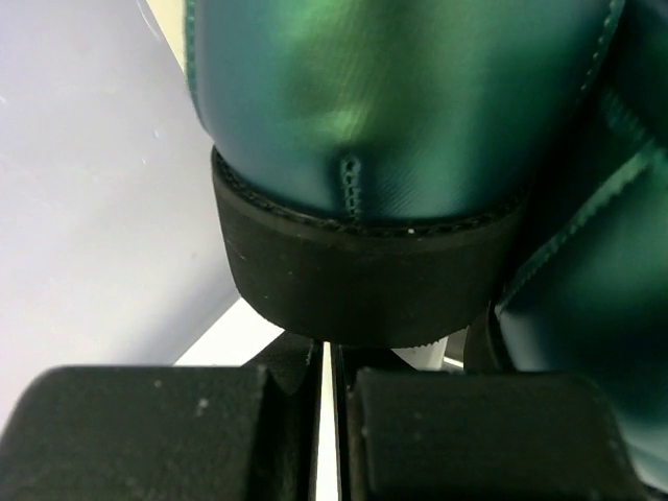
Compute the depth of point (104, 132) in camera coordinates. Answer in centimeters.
Roughly 24 centimeters
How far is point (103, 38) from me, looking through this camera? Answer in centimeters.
Roughly 21 centimeters
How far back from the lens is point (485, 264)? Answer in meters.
Roughly 0.07 meters
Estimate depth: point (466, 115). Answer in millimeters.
Roughly 53 millimeters
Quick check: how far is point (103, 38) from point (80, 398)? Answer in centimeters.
Roughly 24 centimeters
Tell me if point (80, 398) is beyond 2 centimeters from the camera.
Yes
